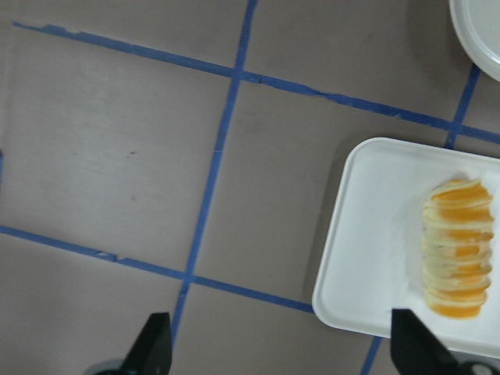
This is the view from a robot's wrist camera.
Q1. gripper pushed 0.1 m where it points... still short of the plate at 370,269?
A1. yep

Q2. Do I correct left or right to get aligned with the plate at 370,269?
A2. right

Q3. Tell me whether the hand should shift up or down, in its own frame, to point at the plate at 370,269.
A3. down

